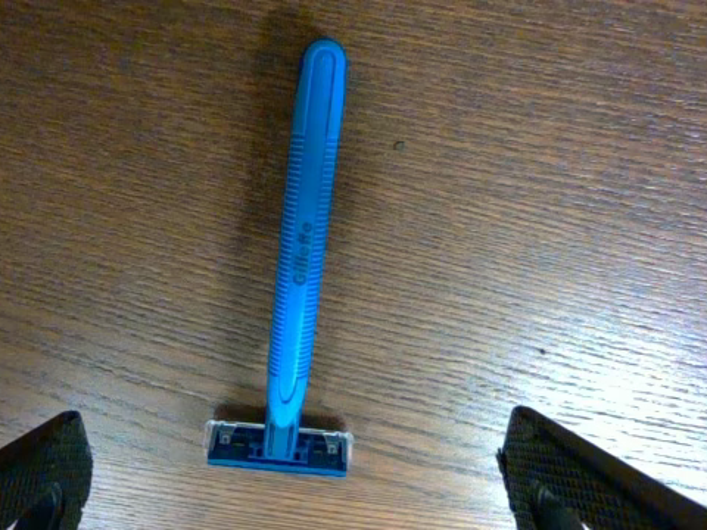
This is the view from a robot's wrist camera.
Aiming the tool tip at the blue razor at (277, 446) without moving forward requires 0.5 centimetres left and 2.8 centimetres down.
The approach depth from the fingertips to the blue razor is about 2.3 centimetres.
